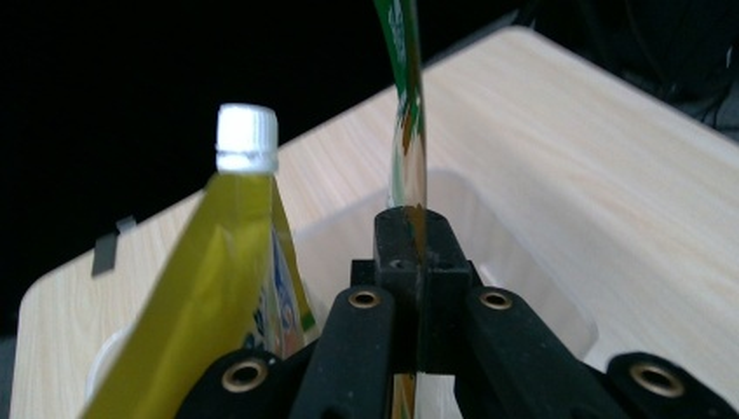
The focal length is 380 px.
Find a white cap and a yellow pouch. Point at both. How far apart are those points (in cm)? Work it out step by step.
White cap: pixel (246, 137), depth ~ 12.4 cm
Yellow pouch: pixel (229, 262), depth ~ 10.6 cm
Difference across the image ~ 3.9 cm
Depth difference = 12.4 - 10.6 = 1.8 cm
Distance = sqrt(difference across the image**2 + depth difference**2) = sqrt(3.9**2 + 1.8**2) = 4.3 cm
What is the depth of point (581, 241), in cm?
28.1
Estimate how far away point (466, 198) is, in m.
0.230
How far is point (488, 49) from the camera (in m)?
0.432
